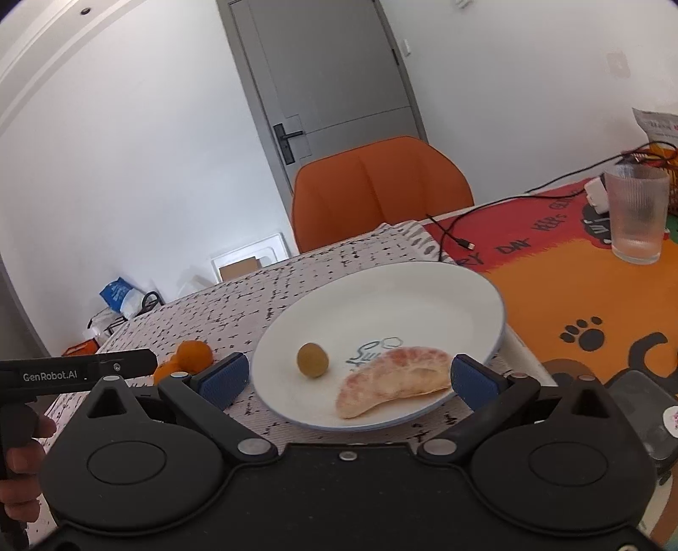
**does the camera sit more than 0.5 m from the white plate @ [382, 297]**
nope

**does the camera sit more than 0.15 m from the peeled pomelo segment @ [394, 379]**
yep

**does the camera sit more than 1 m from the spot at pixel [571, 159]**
nope

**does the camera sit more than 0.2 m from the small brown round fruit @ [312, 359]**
yep

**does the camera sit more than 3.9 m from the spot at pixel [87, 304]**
nope

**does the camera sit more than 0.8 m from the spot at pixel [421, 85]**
yep

